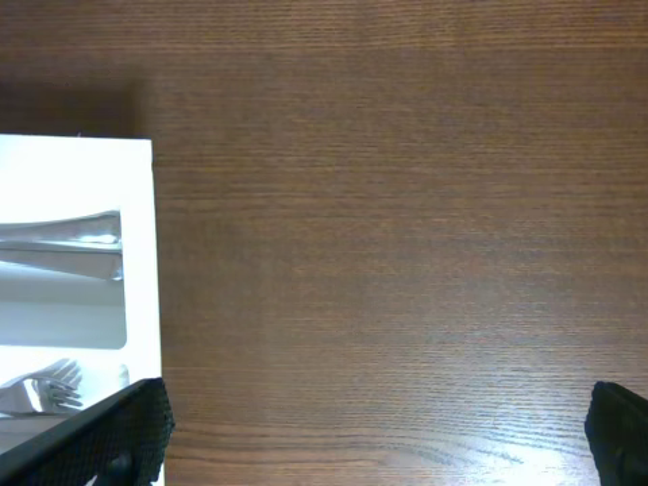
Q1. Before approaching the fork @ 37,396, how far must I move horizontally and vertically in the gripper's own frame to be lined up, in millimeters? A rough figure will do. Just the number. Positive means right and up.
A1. (-225, -142)

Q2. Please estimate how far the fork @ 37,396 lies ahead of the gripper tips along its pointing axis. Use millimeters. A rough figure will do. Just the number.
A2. 146

